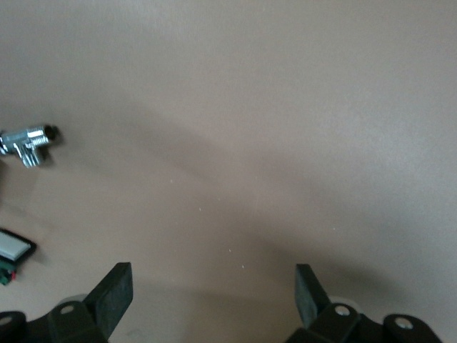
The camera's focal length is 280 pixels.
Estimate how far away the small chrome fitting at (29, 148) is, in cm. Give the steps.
Physical size ≈ 3.8 cm
Edges: (26, 128), (33, 166)
Size in the image = √((33 - 26)² + (166 - 128)²) = 39 px
Distance from the camera = focal length · physical size / size in the image = 280 · 3.8 / 39 = 27.3 cm
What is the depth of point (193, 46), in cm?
25.0
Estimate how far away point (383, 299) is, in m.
0.321
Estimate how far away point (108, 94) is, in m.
0.266
